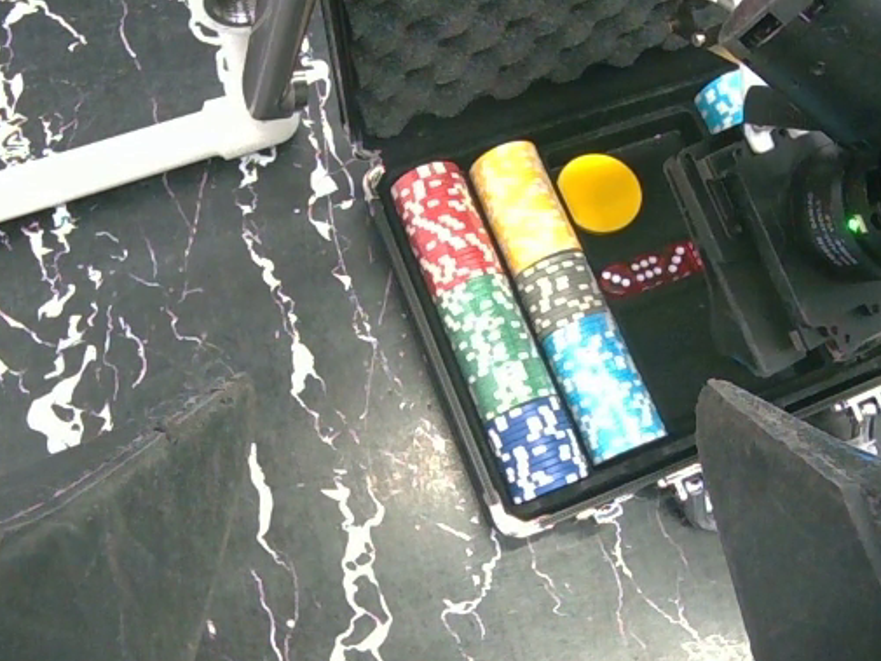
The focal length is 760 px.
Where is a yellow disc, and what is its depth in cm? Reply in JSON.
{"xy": [597, 178], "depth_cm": 43.6}
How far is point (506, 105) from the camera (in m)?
0.41
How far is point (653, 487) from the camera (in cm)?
39.5
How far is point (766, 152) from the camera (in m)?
0.29
